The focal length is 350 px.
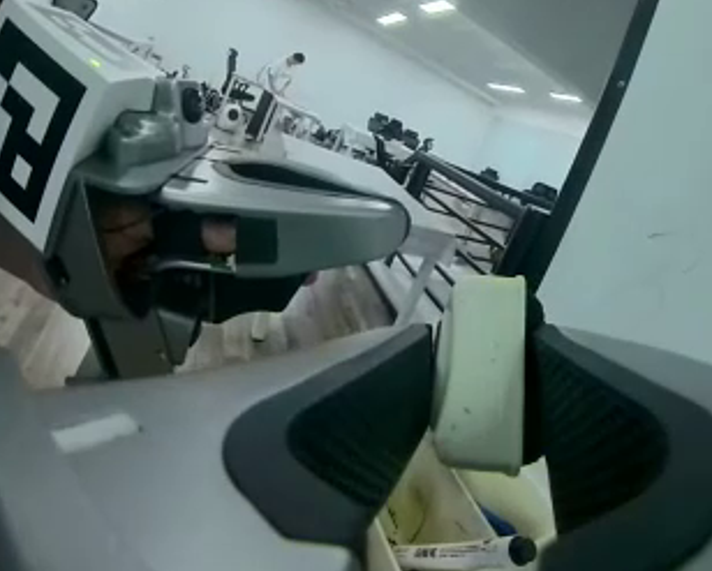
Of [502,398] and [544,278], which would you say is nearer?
[502,398]

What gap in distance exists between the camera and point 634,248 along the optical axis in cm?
16.4

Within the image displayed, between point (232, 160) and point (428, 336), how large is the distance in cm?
13.3

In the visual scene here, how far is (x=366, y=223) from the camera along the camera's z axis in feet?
0.506

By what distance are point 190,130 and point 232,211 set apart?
6.4 cm

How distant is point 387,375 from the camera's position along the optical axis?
0.096 m

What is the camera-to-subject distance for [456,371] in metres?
0.104

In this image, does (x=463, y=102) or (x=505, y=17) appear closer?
(x=505, y=17)

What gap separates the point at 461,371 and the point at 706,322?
14.1 cm

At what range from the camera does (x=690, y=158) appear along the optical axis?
0.414 ft

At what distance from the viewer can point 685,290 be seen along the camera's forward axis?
13.6 centimetres

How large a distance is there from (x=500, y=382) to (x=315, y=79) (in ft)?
19.856

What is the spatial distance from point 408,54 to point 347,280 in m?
4.384

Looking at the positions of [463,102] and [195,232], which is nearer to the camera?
[195,232]

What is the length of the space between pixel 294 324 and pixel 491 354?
2039 millimetres

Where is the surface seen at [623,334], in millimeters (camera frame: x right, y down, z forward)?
(149, 40, 172)

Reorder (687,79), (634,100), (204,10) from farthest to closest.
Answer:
1. (204,10)
2. (634,100)
3. (687,79)

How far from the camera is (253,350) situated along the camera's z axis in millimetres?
1811

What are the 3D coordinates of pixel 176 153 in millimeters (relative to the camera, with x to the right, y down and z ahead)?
(-82, -51, 152)

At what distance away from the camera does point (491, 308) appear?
10.2cm

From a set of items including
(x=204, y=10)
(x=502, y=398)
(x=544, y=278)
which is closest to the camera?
(x=502, y=398)

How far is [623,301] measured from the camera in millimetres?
172

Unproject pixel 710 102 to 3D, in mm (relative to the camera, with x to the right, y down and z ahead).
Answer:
(194, -89, 108)
